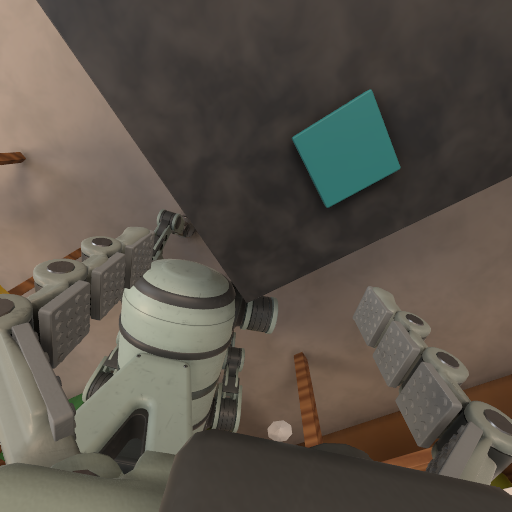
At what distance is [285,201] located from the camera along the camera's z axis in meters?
0.322

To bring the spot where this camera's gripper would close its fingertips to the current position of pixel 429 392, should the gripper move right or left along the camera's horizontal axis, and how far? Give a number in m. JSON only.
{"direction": "right", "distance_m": 0.057}

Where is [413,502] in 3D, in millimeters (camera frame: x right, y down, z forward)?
(12, 19, 21)

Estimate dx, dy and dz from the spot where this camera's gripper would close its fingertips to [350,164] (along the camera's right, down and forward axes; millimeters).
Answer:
(99, -108, 141)

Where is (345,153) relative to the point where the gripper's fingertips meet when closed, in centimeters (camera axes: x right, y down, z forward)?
(9.2, -11.8, 13.7)

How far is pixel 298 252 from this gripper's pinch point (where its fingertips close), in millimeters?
206

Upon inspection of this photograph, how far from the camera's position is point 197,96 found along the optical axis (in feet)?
0.924

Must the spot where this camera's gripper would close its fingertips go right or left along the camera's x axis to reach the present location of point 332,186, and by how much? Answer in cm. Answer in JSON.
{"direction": "right", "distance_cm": 8.2}

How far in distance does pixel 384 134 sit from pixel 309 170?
0.266ft

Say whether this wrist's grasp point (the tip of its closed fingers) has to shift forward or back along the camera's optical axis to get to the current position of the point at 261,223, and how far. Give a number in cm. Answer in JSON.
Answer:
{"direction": "forward", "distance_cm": 18.5}

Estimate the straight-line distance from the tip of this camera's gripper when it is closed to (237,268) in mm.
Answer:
212

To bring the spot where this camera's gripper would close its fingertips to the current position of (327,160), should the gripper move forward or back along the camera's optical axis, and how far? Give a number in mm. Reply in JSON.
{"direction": "forward", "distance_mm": 140}

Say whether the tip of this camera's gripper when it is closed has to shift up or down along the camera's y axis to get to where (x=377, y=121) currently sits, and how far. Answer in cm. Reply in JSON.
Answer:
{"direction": "up", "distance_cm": 14.6}

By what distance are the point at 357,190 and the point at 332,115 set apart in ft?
0.268

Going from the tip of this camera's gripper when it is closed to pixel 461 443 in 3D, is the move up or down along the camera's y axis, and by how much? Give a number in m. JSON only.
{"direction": "down", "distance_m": 0.038}

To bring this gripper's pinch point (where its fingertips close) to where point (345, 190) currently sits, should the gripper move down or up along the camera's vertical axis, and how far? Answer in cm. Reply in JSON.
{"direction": "up", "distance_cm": 8.3}

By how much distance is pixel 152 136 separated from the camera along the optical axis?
0.979 ft

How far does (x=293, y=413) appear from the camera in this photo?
1561 millimetres

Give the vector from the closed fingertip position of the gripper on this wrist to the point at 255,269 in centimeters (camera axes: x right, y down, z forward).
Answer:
(-0.3, 0.7, 21.0)

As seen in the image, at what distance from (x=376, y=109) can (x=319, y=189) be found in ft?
0.301
